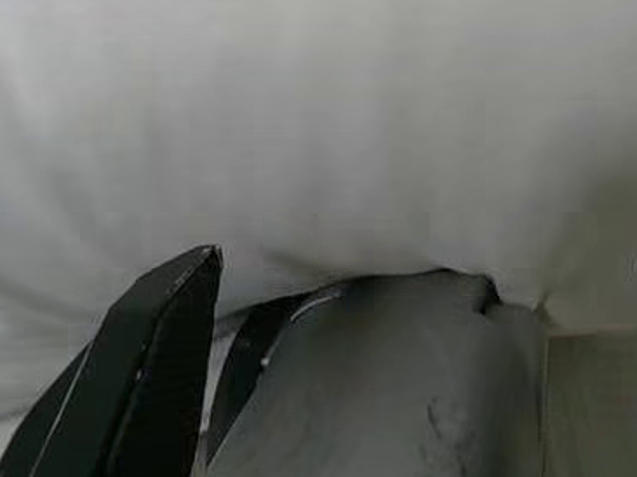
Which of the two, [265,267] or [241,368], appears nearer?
[265,267]

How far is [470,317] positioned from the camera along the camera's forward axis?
0.540ft

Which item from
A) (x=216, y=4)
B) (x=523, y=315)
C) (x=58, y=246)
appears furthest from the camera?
(x=523, y=315)

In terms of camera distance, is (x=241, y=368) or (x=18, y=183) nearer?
(x=18, y=183)

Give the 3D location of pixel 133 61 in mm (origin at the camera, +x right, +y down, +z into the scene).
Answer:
(-28, -27, 108)

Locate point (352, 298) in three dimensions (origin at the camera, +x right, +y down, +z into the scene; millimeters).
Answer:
(8, 14, 173)

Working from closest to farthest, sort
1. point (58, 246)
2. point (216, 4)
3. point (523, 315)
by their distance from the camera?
point (216, 4)
point (58, 246)
point (523, 315)

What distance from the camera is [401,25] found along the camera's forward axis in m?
0.101

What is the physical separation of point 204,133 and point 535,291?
8.7cm

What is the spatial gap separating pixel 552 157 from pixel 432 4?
0.116ft

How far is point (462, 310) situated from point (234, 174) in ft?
0.235

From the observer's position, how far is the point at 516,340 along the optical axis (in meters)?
0.168

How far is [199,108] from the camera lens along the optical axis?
11.0 cm

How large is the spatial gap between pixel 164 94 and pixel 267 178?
0.86 inches

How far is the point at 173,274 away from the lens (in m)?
0.100

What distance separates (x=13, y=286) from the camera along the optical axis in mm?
139

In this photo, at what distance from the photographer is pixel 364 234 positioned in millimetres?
138

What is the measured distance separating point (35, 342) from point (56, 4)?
77mm

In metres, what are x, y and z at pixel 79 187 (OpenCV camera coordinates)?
(-0.039, -0.009, 0.120)

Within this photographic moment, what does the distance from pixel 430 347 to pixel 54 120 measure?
3.53 inches

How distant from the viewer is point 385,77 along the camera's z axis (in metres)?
0.106

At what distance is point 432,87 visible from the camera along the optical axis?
10.8cm

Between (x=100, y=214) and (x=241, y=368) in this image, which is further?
(x=241, y=368)
